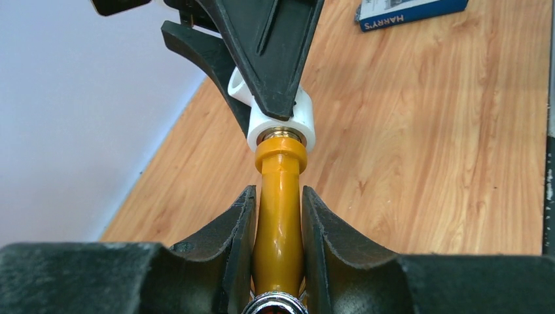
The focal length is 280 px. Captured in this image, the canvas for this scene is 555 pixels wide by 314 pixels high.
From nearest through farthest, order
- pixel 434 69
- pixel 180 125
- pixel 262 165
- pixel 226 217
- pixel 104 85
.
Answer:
pixel 226 217 < pixel 262 165 < pixel 434 69 < pixel 104 85 < pixel 180 125

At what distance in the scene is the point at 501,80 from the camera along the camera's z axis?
1.355 feet

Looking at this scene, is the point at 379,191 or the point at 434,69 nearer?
the point at 379,191

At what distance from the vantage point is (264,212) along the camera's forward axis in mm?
124

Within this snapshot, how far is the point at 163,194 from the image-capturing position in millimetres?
587

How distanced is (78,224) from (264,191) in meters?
0.63

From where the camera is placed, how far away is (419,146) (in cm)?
41.1

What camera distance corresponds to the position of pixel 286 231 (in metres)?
0.12

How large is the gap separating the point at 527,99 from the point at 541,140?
6.9 centimetres

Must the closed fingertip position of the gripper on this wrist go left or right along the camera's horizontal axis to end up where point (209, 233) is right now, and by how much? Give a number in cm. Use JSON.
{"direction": "left", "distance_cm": 2.1}

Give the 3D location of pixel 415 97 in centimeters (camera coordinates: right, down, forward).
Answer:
(21.6, -10.2, 46.0)

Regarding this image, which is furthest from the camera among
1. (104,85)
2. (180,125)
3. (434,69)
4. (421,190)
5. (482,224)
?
(180,125)

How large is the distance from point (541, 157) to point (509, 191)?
58mm

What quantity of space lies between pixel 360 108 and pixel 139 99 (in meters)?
0.50

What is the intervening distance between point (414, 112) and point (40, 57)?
654 millimetres

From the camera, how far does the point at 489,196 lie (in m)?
0.34

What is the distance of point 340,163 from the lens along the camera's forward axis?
1.483ft

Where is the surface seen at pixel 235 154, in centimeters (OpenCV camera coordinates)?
(-9.4, -1.1, 56.4)

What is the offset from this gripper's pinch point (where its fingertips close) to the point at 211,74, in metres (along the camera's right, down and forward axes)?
(-0.048, -0.076, 0.047)

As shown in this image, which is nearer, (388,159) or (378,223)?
(378,223)

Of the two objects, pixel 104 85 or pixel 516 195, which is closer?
pixel 516 195

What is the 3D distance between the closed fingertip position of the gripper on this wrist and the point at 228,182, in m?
0.39

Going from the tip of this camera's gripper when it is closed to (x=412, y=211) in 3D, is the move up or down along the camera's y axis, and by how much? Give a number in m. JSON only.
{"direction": "down", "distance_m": 0.050}

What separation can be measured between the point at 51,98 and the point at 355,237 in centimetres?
64.5

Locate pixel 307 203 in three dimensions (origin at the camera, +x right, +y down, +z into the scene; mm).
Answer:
(11, 19, 124)

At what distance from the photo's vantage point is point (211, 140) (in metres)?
0.62

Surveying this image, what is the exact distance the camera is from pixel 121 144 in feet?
2.09
